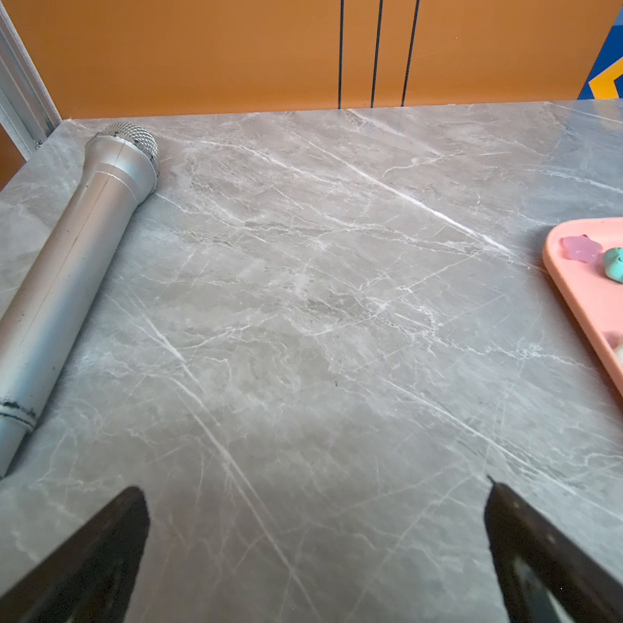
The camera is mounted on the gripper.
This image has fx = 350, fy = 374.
Q1. Tell me whether the silver microphone is above or below the gripper axis in the wrist view, and how far. Report lengths in cm.
A1. 0.8 cm up.

Q2. Could you tell me how far to the left or right the silver microphone is from the fingers (cm)?
A2. 13.4 cm to the left.

Q3. What forward distance along the tool axis separates the fingertips from the silver microphone (cm)?
A3. 9.9 cm.

